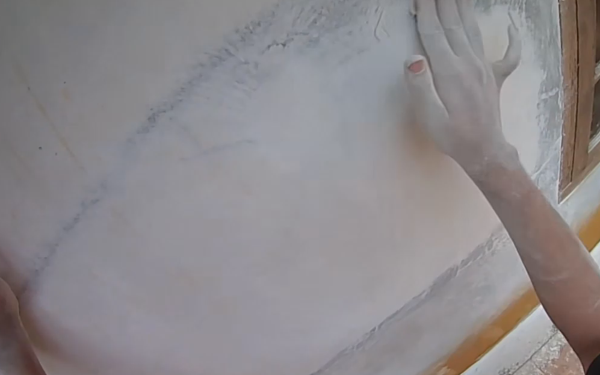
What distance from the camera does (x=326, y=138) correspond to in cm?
33.0

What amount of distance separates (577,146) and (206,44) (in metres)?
0.704

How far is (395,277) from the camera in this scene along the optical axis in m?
0.516

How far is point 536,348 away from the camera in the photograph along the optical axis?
1.144 metres

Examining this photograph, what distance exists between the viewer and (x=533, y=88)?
42.0cm

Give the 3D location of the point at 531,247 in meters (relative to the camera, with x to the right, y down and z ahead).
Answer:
(0.221, 0.052, 0.301)

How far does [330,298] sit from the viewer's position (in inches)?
18.59

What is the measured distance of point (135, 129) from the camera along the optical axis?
0.251 metres

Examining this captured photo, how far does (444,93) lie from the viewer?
0.958 feet

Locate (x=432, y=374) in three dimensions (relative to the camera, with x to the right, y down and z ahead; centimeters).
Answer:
(41.3, 59.6, 101.5)

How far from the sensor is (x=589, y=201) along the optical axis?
2.628 feet

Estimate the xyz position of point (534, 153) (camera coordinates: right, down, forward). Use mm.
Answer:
(379, -71, 521)

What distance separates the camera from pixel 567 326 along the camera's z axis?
0.922ft

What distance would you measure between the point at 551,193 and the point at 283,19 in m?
0.682
